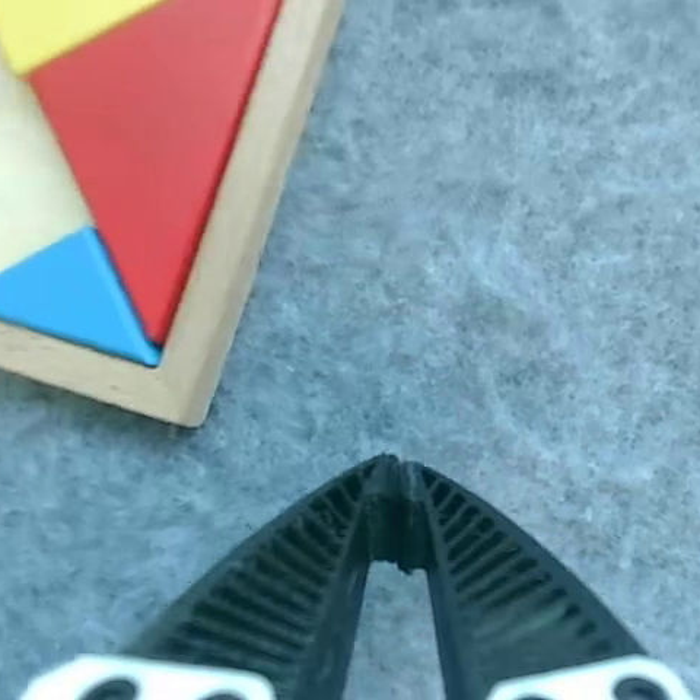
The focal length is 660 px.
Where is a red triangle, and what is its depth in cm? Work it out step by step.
Position in the image: (143, 102)
Edge pixels: (46, 112), (223, 172)
Apparent size = sqrt((223 - 46)^2 + (172 - 112)^2) = 187 px
Actual size ≈ 4.1 cm
Depth = focal length * actual size / apparent size = 660 * 4.1 / 187 = 14.5 cm
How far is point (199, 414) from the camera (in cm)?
13.7
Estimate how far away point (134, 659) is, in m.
0.08
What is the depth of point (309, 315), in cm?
14.2
